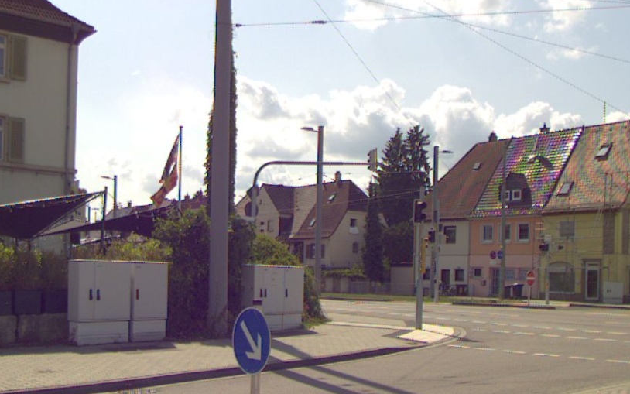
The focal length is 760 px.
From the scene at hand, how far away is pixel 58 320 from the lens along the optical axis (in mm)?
13497

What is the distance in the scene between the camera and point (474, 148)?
69.0 m

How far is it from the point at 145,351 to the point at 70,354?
124 cm

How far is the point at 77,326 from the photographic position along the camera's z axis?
13.2 metres

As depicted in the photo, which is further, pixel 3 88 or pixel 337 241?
pixel 337 241

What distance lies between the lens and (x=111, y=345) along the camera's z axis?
1262 cm

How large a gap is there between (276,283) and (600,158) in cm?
4614

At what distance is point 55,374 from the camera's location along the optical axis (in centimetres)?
937

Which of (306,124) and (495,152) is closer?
(306,124)

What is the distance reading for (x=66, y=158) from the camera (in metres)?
29.1

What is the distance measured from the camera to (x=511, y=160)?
6459 cm

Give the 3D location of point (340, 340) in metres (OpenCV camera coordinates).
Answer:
(0.47, 2.63, 14.57)

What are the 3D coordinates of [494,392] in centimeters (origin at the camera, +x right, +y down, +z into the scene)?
(202, 215, 886)

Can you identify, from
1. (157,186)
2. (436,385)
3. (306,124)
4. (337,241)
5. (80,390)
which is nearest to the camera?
(80,390)

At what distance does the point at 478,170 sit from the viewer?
66.3 meters

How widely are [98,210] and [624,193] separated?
4782 cm

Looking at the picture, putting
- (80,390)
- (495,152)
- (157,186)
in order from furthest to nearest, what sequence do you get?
(495,152), (157,186), (80,390)

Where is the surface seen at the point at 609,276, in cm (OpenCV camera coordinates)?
(1914, 519, 5298)

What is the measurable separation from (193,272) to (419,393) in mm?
8863

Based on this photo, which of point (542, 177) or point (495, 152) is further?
point (495, 152)

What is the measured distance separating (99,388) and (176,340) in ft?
14.7

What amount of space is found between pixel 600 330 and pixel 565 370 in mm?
8094

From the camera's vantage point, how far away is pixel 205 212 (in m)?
16.2
